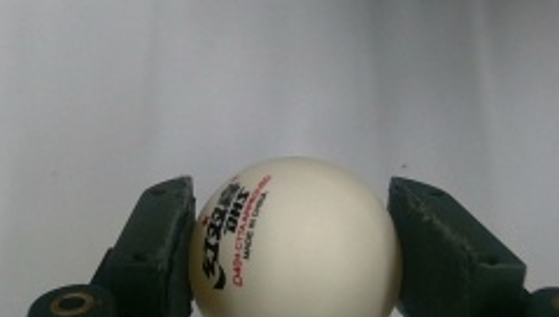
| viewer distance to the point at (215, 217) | 77 mm |
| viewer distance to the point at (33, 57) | 216 mm |
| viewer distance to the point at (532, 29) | 212 mm |
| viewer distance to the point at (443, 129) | 200 mm |
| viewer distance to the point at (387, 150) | 198 mm |
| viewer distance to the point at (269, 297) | 70 mm |
